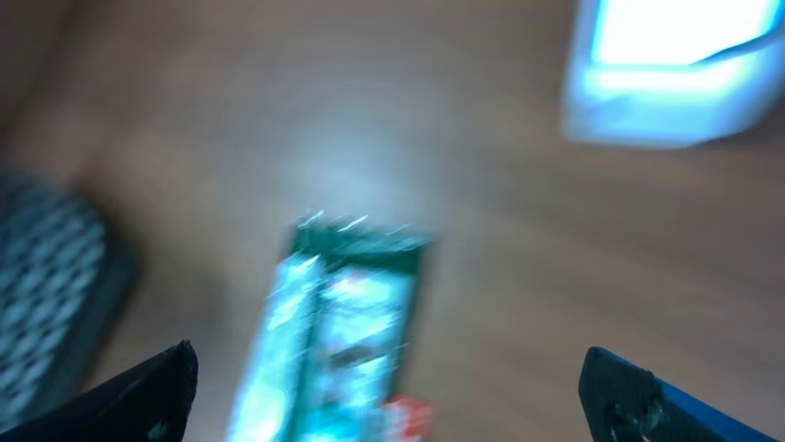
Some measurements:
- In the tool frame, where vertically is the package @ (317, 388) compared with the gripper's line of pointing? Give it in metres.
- down 0.197 m
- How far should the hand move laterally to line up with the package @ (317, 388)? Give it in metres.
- left 0.062 m
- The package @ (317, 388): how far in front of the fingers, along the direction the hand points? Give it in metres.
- 0.173 m
